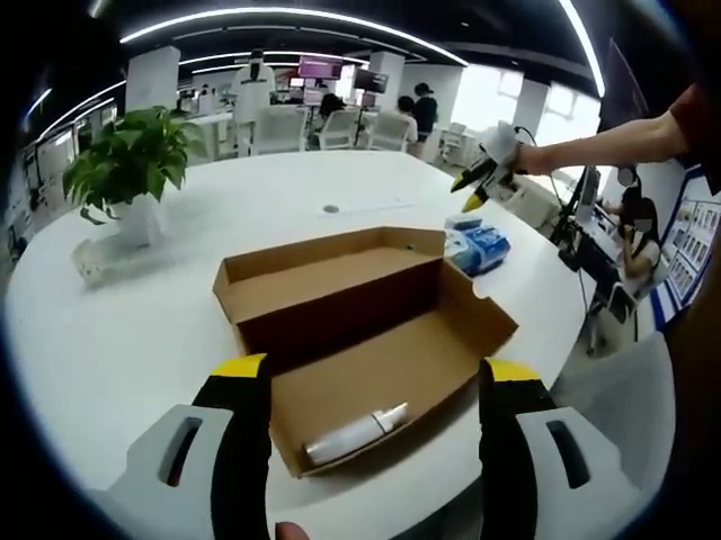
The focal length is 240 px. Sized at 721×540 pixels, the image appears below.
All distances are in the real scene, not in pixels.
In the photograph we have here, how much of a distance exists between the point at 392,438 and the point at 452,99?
21.086 feet

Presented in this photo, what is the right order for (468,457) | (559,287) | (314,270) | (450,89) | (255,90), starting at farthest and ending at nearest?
1. (450,89)
2. (255,90)
3. (559,287)
4. (314,270)
5. (468,457)

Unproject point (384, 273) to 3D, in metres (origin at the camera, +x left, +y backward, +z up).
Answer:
(-0.017, -0.297, -0.009)

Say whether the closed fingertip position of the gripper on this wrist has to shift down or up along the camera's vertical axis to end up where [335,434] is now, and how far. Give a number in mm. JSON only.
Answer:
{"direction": "down", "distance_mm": 115}

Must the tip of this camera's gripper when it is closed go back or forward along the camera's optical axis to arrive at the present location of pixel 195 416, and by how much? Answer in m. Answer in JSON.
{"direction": "back", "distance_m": 0.072}

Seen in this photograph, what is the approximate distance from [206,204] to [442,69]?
21.752 ft

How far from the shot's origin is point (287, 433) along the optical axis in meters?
0.198

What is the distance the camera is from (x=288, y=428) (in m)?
0.205

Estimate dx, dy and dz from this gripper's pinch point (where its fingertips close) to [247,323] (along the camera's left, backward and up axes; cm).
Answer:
(12.0, -8.8, -0.6)

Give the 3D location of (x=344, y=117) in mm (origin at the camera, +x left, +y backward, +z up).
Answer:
(320, -2501, 1801)

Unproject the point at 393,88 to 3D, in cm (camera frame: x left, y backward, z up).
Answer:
(-61.3, -509.7, 473.5)

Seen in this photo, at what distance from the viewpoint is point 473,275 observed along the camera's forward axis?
47.4 centimetres

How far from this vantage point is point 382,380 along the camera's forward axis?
0.895 feet

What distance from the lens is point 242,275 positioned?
0.331m

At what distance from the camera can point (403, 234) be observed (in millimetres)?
421

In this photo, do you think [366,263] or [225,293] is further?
[366,263]

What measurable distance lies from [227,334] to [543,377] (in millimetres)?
497

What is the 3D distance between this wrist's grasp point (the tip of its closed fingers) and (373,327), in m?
0.212

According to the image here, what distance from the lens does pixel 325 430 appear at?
0.696 feet

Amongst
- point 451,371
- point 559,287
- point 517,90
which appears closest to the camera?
point 451,371

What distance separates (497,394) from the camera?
73 millimetres

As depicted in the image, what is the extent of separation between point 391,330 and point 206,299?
0.291 meters

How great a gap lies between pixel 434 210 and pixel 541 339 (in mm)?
464

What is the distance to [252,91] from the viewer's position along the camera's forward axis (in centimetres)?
182.1

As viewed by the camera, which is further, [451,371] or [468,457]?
[451,371]

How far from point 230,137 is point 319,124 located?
4.294ft

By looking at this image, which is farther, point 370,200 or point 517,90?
point 517,90
